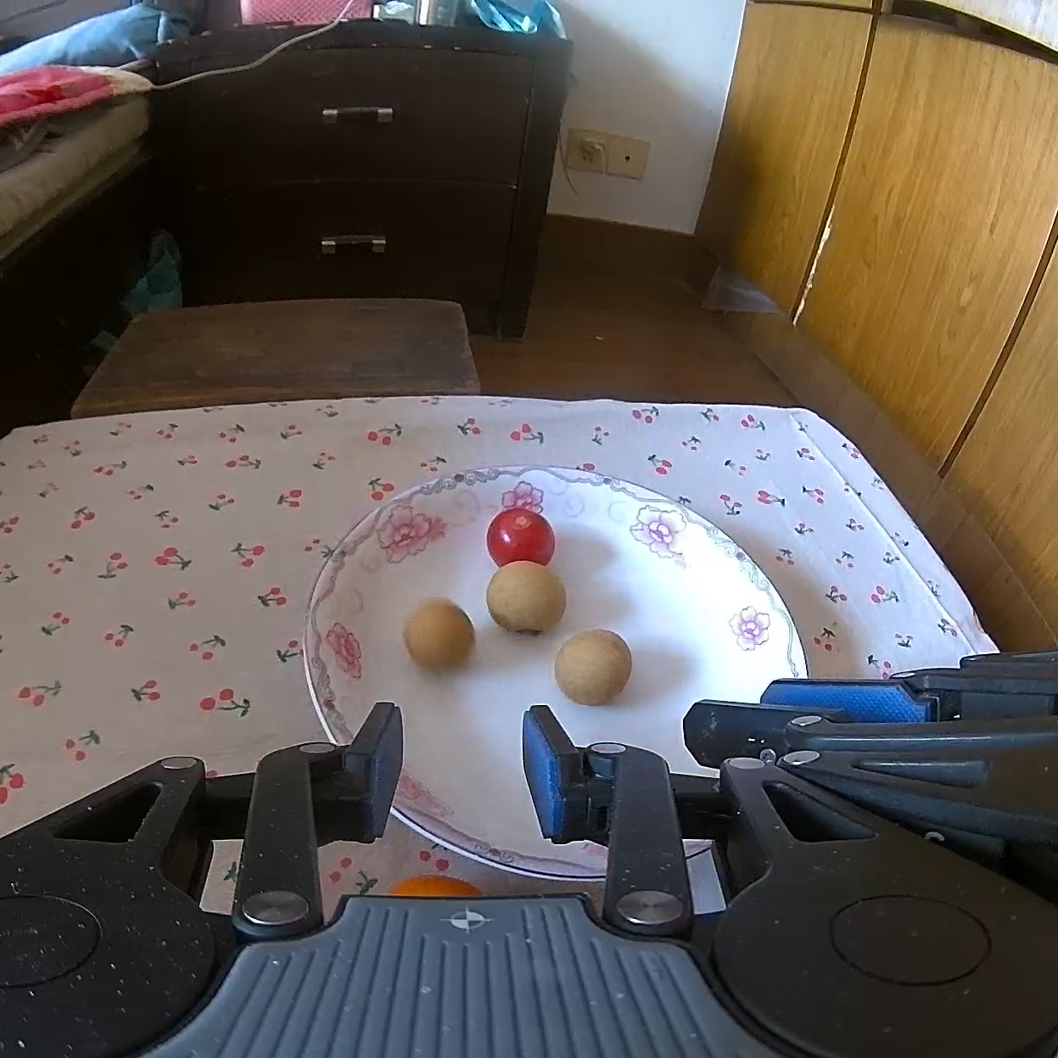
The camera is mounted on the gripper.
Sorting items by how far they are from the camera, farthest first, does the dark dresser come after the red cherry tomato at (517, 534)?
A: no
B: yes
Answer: A
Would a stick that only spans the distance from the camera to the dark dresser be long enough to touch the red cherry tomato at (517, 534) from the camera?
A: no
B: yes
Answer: B
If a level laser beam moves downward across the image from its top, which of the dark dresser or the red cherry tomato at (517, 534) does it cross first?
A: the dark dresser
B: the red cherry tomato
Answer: A
